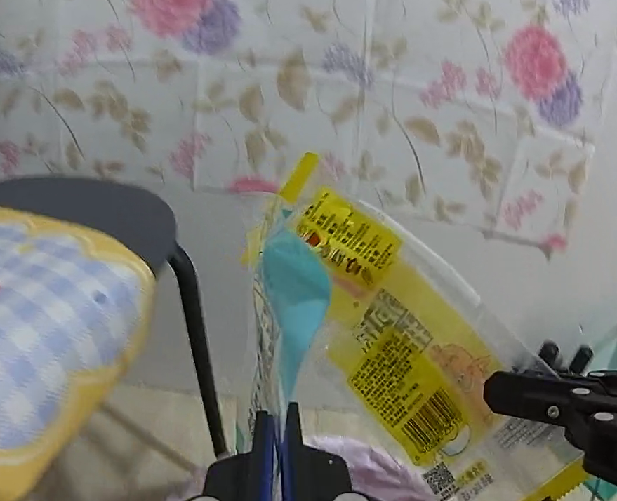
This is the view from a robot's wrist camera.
Of the pair the spot at [353, 121] and the spot at [193, 338], the one farther out is the spot at [353, 121].
The image puts the spot at [605, 164] at a depth of 57.8 cm.
Looking through the camera, the spot at [330, 426] is about 75.9 cm away.
Along the camera's viewing axis, the spot at [592, 97] is 53.2 cm out.
A string stretched from the spot at [353, 121] to the spot at [193, 338] would measure 34.9 cm.
The spot at [534, 448] sits 15.5 cm from the camera.
From where the picture was taken, the spot at [190, 410] is about 74.6 cm away.
